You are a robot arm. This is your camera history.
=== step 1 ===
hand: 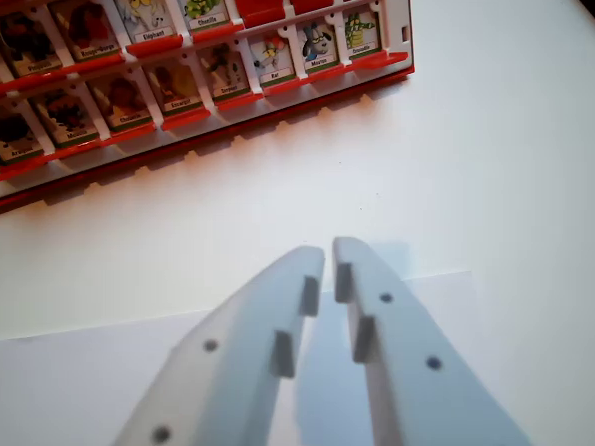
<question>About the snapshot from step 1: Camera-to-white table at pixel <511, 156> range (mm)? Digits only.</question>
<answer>238</answer>
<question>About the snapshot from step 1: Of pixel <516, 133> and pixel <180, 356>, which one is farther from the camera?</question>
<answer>pixel <516, 133></answer>
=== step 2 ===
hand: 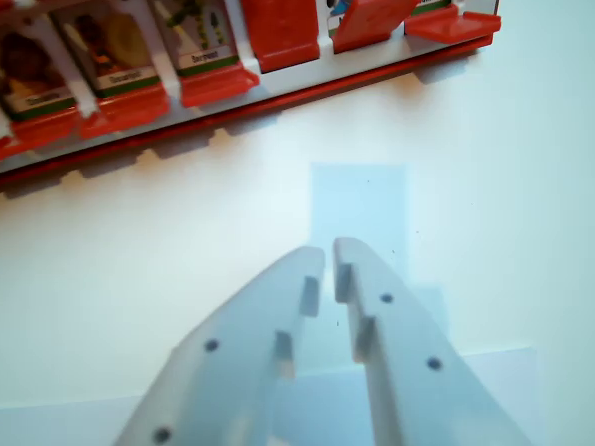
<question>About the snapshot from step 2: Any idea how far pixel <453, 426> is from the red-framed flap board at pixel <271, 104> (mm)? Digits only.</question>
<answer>135</answer>
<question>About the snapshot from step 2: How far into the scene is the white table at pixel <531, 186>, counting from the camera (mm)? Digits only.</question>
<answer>166</answer>
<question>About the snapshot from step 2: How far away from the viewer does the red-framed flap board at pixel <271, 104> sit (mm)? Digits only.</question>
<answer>153</answer>
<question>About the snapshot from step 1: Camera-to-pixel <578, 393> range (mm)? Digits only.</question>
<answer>195</answer>
